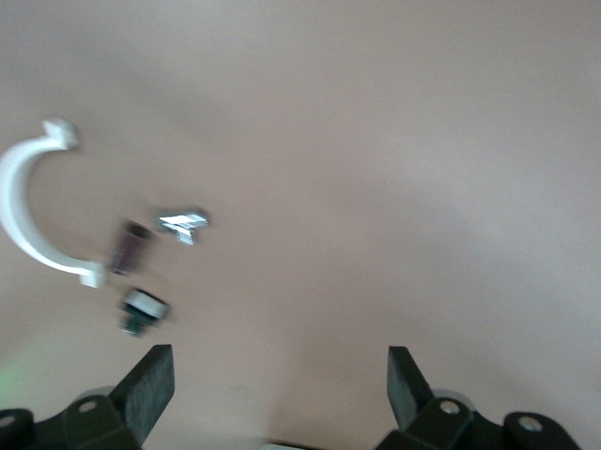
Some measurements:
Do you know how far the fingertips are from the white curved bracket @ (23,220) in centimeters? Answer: 43.9
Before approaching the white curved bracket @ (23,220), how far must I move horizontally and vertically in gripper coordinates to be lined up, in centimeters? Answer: 33.2 left, 4.8 up
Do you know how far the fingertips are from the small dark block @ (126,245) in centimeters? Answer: 33.4
